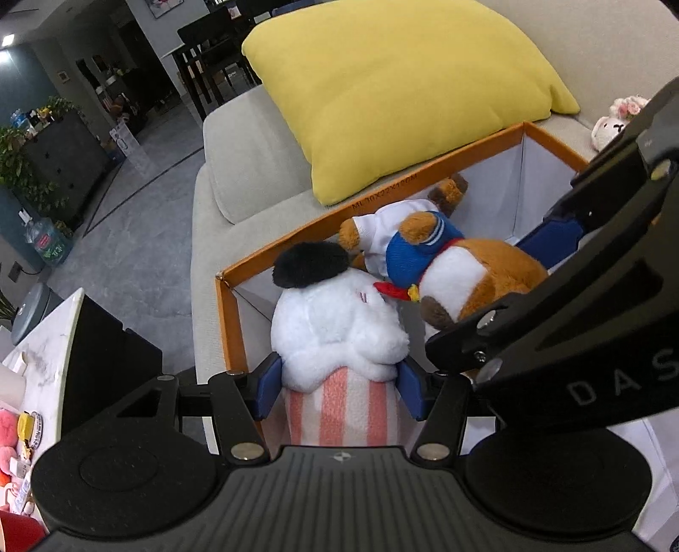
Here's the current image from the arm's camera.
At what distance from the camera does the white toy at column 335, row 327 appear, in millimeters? Roughly 124 mm from the viewpoint.
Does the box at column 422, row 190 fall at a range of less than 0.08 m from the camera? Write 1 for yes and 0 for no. 0
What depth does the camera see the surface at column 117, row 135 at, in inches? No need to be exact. I'd estimate 75 in.
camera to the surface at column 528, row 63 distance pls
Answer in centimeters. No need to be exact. The depth is 27 cm.
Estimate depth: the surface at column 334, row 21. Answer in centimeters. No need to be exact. It's about 29 cm away.
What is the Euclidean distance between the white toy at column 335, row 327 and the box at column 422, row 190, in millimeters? approx 102 mm
